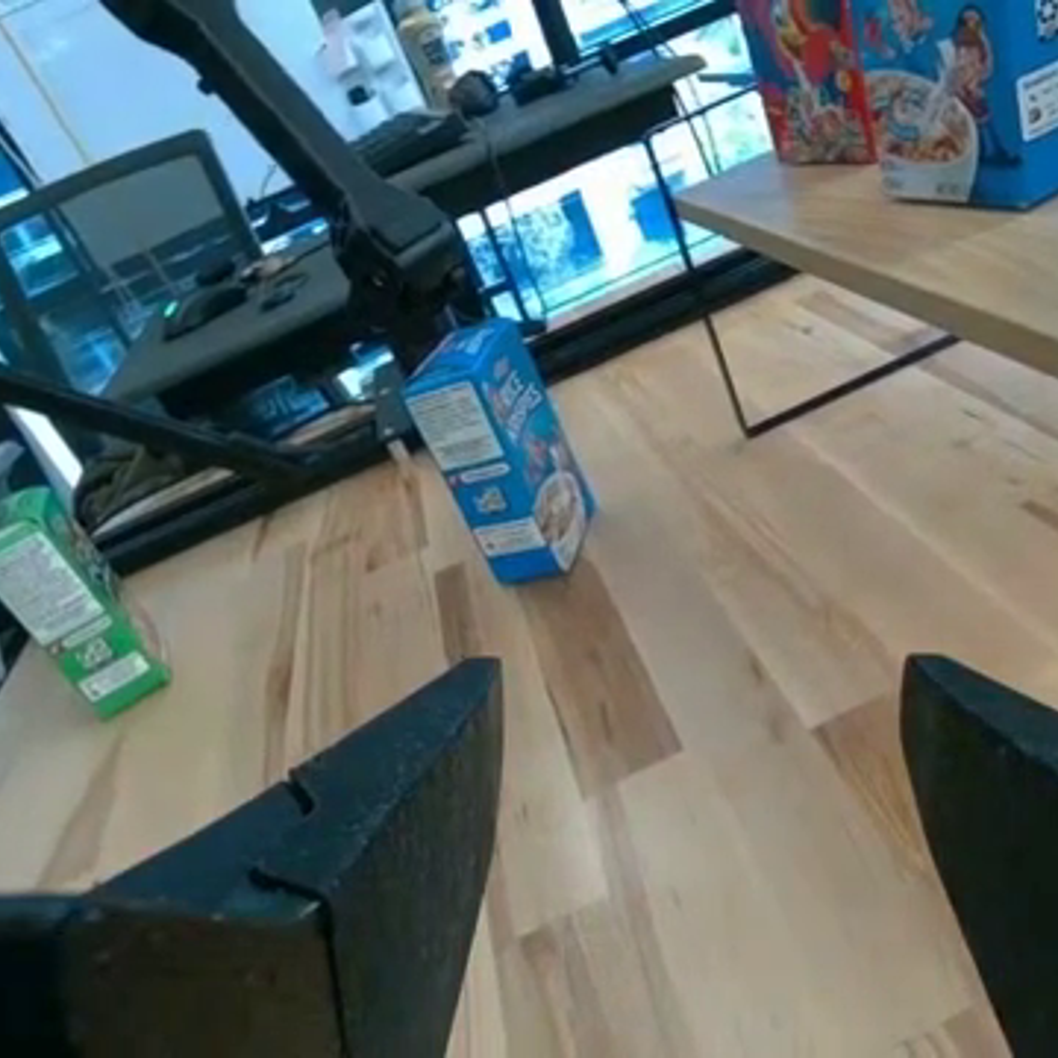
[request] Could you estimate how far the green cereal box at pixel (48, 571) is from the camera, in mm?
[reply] 514 millimetres
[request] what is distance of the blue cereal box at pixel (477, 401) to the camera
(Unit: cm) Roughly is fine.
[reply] 46 centimetres
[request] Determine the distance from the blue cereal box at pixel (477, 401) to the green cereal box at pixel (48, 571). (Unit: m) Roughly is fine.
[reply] 0.26 metres
